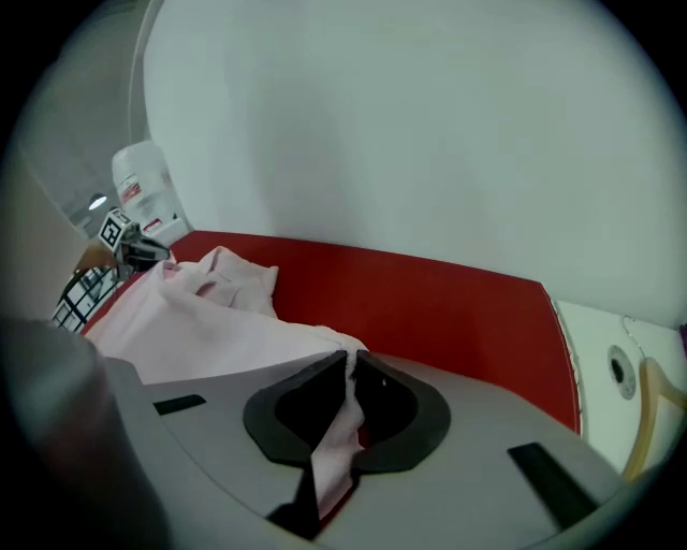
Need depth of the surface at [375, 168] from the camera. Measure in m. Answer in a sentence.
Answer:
The distance from the camera to the surface at [375, 168] is 0.170 metres.
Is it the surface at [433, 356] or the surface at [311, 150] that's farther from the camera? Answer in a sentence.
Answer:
Of the surface at [433, 356] and the surface at [311, 150], the camera is farther from the surface at [311, 150].
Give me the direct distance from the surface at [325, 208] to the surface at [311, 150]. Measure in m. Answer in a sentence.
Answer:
The distance of the surface at [325, 208] from the surface at [311, 150] is about 0.086 metres.
